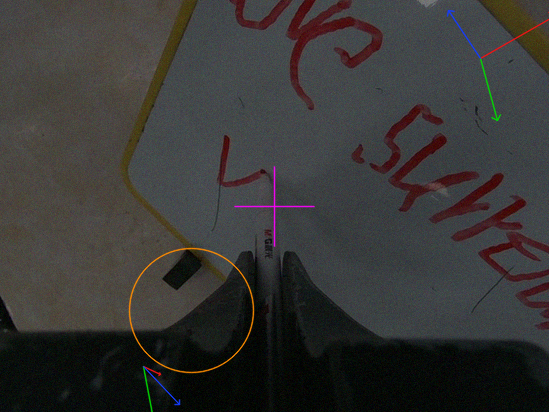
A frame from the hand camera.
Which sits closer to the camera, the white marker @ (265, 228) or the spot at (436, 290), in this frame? white marker @ (265, 228)
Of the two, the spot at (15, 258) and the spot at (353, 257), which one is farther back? spot at (15, 258)
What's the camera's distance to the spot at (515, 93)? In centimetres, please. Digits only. 11.8
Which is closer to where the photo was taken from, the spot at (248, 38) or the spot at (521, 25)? spot at (521, 25)
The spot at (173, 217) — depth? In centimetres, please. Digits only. 24.4
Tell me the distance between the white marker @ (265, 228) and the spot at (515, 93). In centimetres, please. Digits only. 9.9
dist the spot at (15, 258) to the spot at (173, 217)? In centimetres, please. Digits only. 13.1
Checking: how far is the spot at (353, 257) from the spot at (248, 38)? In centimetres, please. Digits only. 11.4
